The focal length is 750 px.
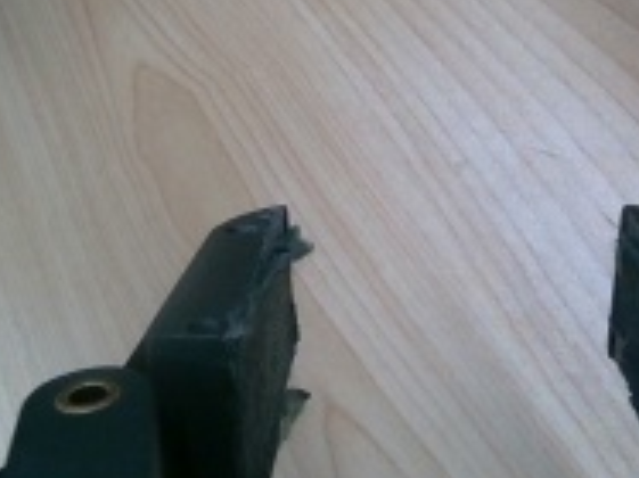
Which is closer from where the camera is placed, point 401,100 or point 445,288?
point 445,288

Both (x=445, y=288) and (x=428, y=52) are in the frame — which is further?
(x=428, y=52)

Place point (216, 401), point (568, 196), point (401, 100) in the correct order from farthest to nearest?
1. point (401, 100)
2. point (568, 196)
3. point (216, 401)

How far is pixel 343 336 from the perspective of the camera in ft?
0.60

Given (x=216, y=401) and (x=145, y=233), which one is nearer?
(x=216, y=401)

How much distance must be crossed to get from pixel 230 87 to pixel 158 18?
42mm

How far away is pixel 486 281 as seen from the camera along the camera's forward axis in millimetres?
176

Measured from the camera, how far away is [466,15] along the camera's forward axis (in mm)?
211

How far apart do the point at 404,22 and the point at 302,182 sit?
0.06 meters

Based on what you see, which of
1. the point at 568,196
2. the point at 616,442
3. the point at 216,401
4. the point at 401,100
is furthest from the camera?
the point at 401,100

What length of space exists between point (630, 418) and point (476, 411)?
0.109 feet

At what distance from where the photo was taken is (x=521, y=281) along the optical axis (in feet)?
0.57

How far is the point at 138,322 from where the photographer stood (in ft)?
0.66

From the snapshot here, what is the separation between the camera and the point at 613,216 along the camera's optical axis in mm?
173

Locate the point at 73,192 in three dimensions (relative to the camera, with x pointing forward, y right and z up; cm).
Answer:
(22.6, -7.1, 1.4)

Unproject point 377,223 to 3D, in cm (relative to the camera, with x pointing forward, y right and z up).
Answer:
(19.2, 1.5, 0.4)

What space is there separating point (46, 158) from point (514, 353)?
6.02 inches

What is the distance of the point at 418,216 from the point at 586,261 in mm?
43

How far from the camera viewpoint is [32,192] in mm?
231

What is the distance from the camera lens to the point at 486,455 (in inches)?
6.31

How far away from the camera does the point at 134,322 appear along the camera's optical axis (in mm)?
202

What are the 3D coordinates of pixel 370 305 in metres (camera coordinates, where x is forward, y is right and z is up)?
(0.183, 0.013, -0.016)

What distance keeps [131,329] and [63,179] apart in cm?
5.7
